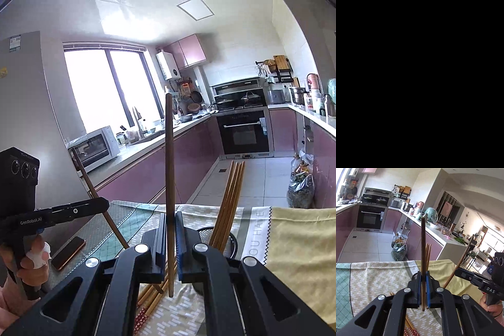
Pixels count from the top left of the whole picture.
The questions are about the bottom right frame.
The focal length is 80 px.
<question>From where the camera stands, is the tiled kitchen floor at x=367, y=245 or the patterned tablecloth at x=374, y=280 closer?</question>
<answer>The patterned tablecloth</answer>
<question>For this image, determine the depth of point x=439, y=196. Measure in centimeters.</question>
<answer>Roughly 306 cm</answer>
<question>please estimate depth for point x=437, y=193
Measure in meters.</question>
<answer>Roughly 1.70 m</answer>
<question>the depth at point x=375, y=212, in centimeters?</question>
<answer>Roughly 195 cm</answer>
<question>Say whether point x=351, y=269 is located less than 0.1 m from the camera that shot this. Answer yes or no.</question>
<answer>No</answer>
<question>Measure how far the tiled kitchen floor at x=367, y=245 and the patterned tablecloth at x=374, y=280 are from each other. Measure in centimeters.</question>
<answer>Roughly 170 cm</answer>
